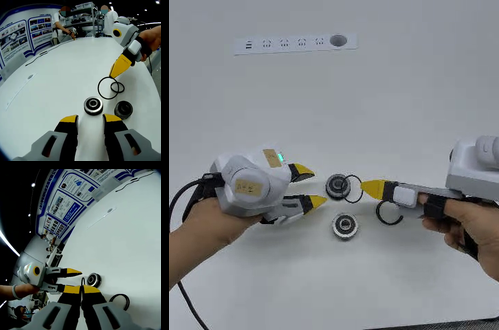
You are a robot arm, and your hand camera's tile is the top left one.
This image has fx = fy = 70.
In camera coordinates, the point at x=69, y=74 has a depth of 28.1 cm.
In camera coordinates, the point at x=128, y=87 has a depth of 18.5 cm.
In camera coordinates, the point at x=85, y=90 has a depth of 20.6 cm.
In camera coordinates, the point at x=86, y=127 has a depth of 12.5 cm.
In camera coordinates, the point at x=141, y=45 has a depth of 10.7 cm.
